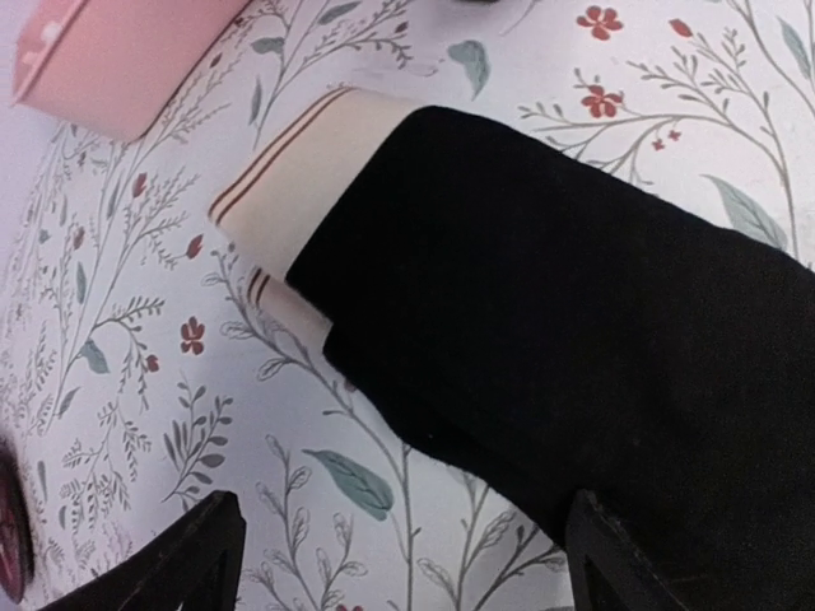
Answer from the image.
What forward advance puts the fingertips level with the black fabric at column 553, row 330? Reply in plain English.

Along the tool axis, the black fabric sits beyond the tool tip by 2.4 centimetres.

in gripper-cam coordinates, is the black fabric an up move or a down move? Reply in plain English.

To aim directly at the black fabric, the end effector must shift, in its own camera frame, up.

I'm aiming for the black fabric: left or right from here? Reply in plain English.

The black fabric is positioned to the gripper's right.

